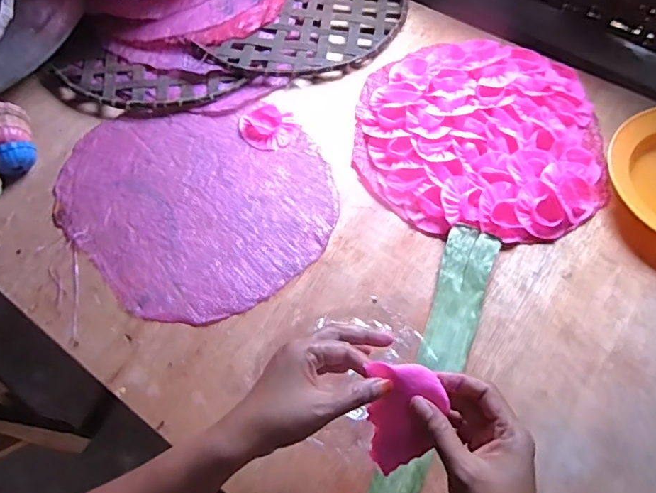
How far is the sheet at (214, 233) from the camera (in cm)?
64.8
